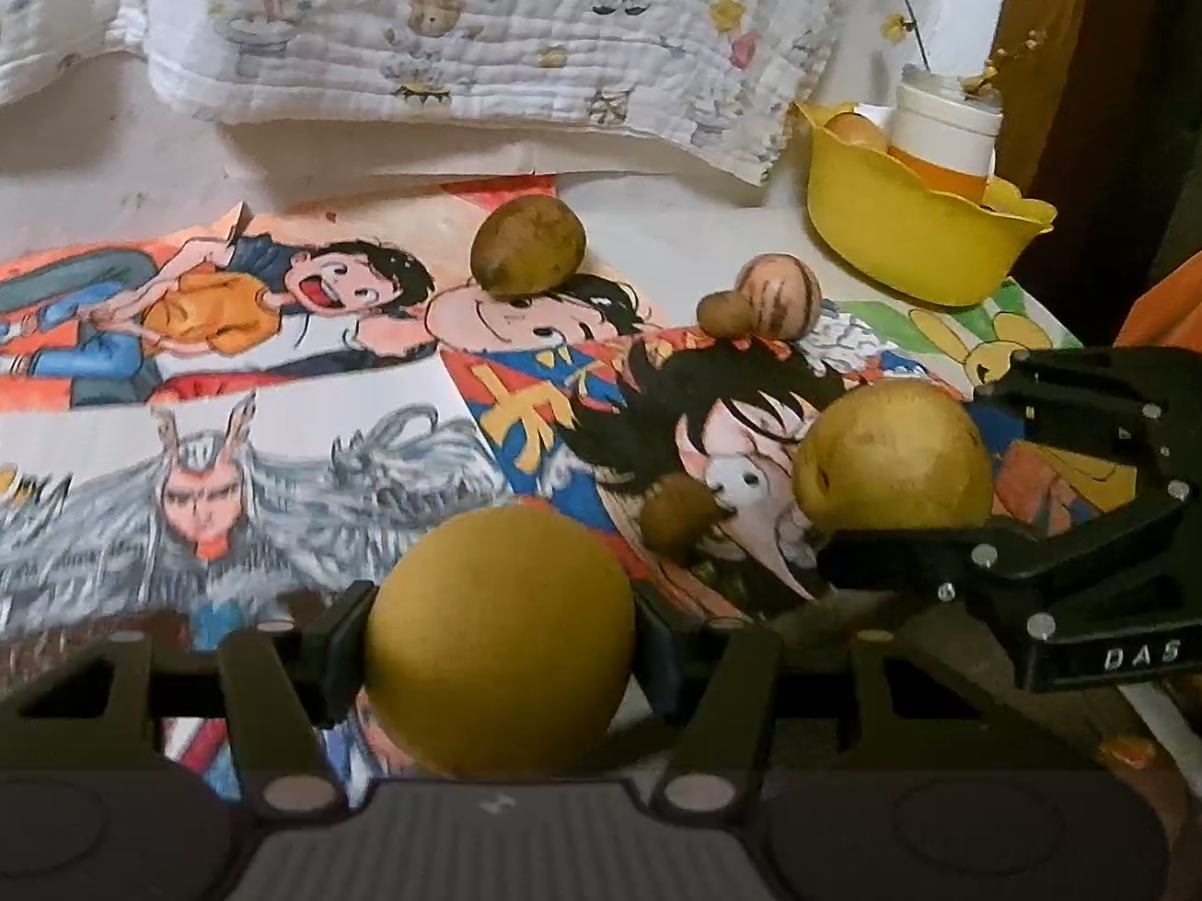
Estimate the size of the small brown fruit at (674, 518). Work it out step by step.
True size ≈ 3.0 cm
Endpoints: (650, 550), (703, 482)
Size in pixels = sqrt((703 - 650)^2 + (550 - 482)^2) = 86 px
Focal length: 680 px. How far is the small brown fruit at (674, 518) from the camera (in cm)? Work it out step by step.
Distance from the camera = focal length * true size / size in pixels = 680 * 3.0 / 86 = 23.7 cm
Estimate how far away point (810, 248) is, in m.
0.469
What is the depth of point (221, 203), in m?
0.360
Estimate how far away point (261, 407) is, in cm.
26.7
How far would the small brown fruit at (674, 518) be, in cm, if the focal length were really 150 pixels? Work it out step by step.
Distance from the camera = focal length * true size / size in pixels = 150 * 3.0 / 86 = 5.2 cm
